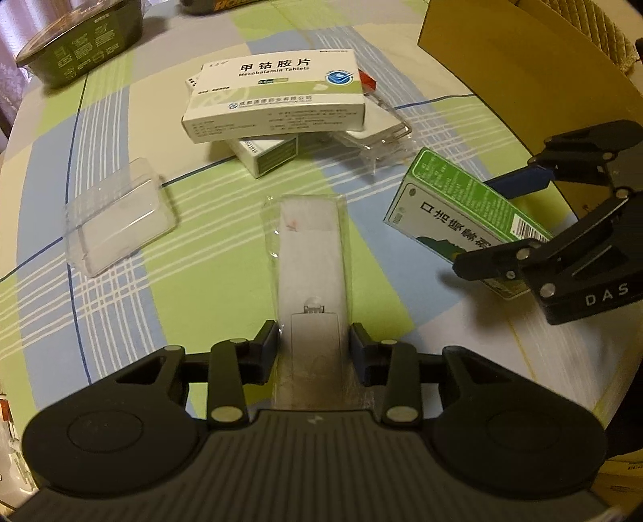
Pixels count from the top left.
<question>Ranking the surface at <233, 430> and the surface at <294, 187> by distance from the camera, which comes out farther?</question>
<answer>It's the surface at <294, 187>.</answer>
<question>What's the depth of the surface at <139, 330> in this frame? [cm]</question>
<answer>I'd estimate 16.3 cm.</answer>
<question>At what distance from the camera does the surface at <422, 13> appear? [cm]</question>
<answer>35.1 cm or so.</answer>
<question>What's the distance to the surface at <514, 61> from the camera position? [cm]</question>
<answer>Looks like 20.2 cm.</answer>
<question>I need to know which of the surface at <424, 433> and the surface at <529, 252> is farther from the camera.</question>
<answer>The surface at <529, 252>, I'd say.</answer>
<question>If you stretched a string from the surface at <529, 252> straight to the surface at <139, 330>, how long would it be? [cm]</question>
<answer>Best guess: 22.6 cm.</answer>
